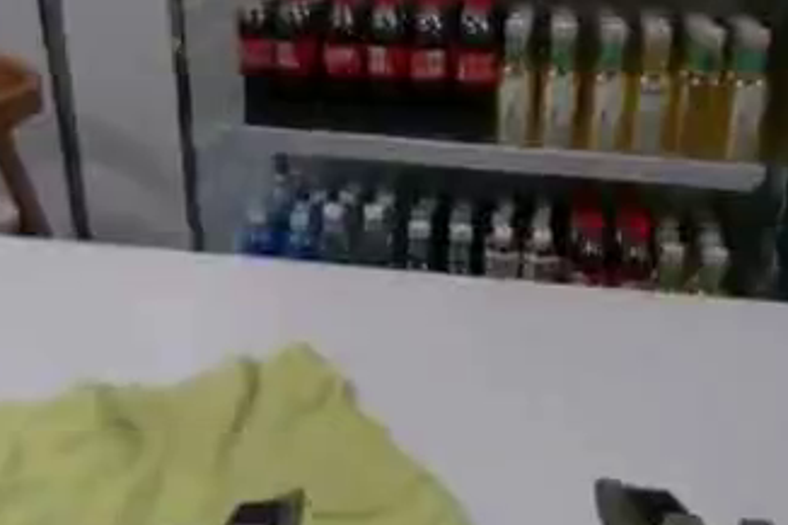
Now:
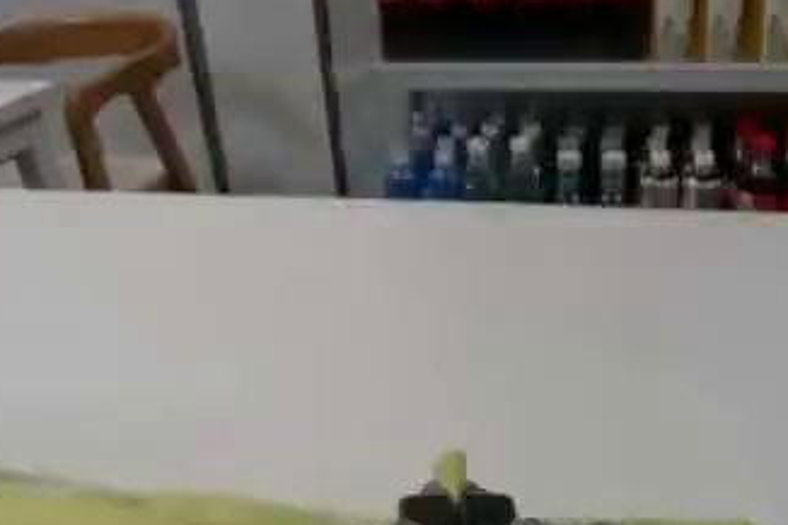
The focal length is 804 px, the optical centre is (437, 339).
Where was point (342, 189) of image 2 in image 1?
[197, 244]
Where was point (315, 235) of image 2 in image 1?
[133, 281]
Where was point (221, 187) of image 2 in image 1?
[80, 234]
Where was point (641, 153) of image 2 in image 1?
[486, 227]
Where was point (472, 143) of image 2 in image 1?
[329, 208]
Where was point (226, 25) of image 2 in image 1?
[93, 76]
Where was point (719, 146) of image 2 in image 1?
[556, 225]
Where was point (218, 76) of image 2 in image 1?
[84, 125]
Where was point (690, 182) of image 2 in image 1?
[529, 256]
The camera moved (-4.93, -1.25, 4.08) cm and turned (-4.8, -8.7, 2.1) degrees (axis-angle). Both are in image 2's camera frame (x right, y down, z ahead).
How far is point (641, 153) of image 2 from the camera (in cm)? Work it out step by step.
Same point in image 1: (486, 227)
Lens distortion: small
Corrected for the turn = (486, 227) rotated by (4.8, 8.7, -2.1) degrees = (607, 150)
Disparity in x = 607 − 641 = -34 px
Pixels from centre = 607 − 437 = 170 px
Depth = (focal length × move right − pixels from centre × move ahead) ÷ disparity = (804 × (-4.93) − 170 × 4.08) ÷ (-34) = (-3963.72 − 693.6) ÷ (-34) = -4657.32 ÷ (-34) = 137.0 cm
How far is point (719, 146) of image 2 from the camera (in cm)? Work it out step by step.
Same point in image 1: (556, 225)
Lens distortion: small
Corrected for the turn = (556, 225) rotated by (4.8, 8.7, -2.1) degrees = (682, 143)
Disparity in x = 682 − 719 = -37 px
Pixels from centre = 682 − 437 = 245 px
Depth = (focal length × move right − pixels from centre × move ahead) ÷ disparity = (804 × (-4.93) − 245 × 4.08) ÷ (-37) = (-3963.72 − 999.6) ÷ (-37) = -4963.32 ÷ (-37) = 134.1 cm
